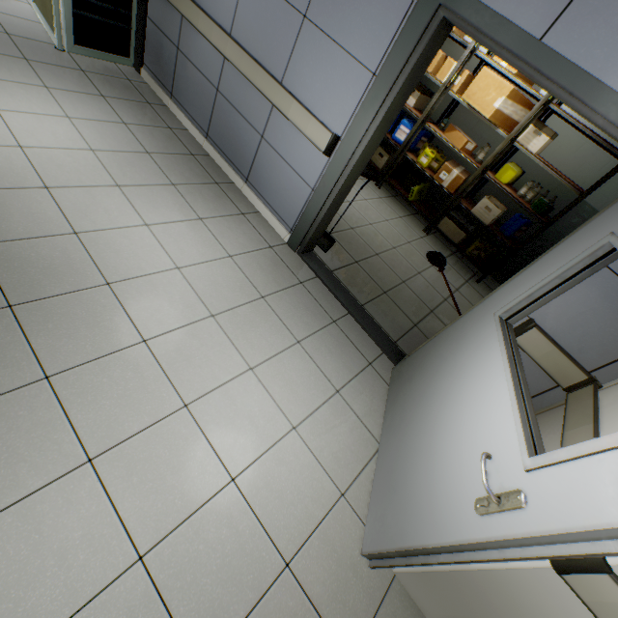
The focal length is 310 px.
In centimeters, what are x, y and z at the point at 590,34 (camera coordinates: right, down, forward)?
(140, -136, 153)

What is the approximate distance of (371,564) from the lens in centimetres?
173

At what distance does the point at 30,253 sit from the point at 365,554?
8.94 feet

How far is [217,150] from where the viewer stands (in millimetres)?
3584

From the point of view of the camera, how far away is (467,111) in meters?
5.00

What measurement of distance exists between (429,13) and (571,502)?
8.56 ft

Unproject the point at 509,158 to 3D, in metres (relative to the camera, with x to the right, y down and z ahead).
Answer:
(3.12, -2.34, 4.81)

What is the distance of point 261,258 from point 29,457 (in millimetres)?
2106

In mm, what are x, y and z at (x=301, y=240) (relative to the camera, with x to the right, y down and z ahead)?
(-74, -691, 3139)

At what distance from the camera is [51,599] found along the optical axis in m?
1.19

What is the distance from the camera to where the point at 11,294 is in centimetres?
178

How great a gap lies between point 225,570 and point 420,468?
3.64 feet

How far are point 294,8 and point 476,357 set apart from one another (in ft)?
9.81

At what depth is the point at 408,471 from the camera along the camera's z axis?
180cm

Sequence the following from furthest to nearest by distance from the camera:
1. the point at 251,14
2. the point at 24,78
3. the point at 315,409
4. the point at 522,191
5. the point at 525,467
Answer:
the point at 522,191 → the point at 24,78 → the point at 251,14 → the point at 315,409 → the point at 525,467

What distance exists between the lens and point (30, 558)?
1.23m

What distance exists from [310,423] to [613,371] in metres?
1.91

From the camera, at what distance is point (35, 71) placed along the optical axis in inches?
123

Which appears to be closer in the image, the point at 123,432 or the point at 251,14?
the point at 123,432

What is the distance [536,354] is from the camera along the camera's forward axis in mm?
2070

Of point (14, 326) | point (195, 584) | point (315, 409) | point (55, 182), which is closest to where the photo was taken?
point (195, 584)

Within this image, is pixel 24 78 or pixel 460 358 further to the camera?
pixel 24 78

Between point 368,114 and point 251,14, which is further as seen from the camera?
point 251,14
